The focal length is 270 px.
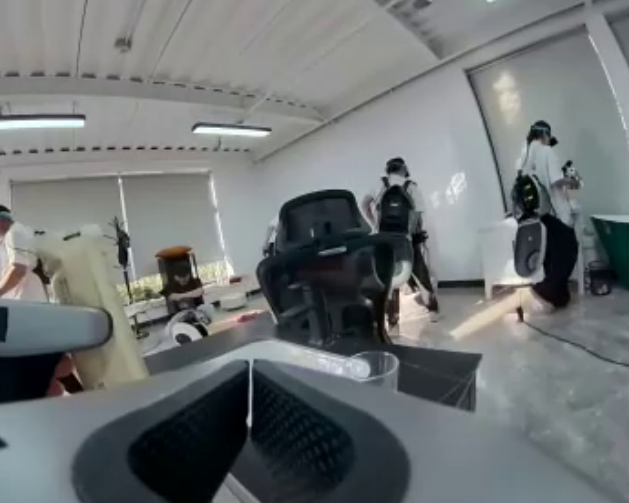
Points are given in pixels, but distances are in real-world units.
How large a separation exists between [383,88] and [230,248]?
3387 millimetres

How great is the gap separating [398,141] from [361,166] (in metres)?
0.643

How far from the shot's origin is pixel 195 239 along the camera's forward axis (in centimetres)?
424.4

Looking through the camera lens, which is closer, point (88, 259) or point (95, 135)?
point (88, 259)

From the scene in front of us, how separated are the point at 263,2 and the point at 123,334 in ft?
8.145

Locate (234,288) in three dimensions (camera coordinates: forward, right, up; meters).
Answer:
(4.043, -1.202, -0.583)

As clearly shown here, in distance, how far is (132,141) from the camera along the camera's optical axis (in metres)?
3.338

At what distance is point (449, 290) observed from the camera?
335.2 centimetres

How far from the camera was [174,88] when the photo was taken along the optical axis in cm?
239.0

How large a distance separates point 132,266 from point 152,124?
2.192 meters

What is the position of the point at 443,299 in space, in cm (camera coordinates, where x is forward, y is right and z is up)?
(309.6, 148.0, -55.4)

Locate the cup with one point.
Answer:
[369,363]

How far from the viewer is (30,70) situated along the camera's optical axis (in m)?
1.269

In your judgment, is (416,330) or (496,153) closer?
(416,330)

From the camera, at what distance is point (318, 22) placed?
2029 mm

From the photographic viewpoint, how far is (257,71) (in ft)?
8.590

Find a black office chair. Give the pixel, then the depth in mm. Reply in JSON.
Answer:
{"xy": [330, 257], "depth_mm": 940}

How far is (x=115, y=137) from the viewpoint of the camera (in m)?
3.084

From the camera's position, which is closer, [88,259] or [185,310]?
[88,259]
